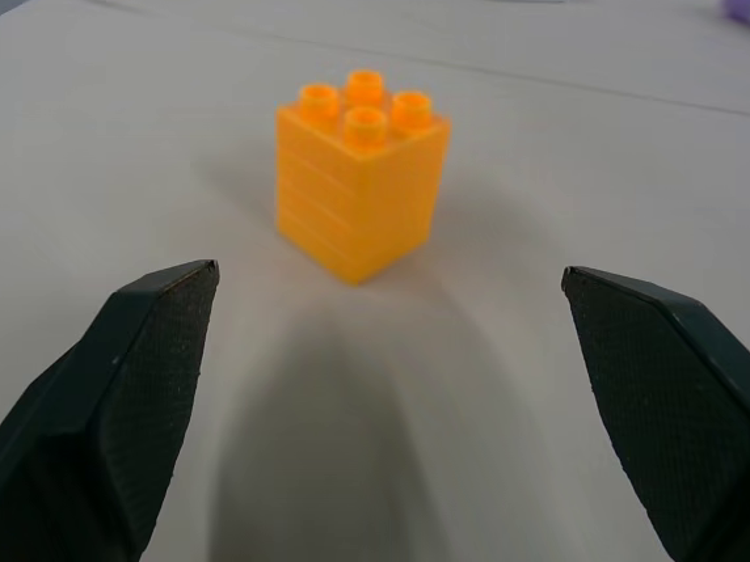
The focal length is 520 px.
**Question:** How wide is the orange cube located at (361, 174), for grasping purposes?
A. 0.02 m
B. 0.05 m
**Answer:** B

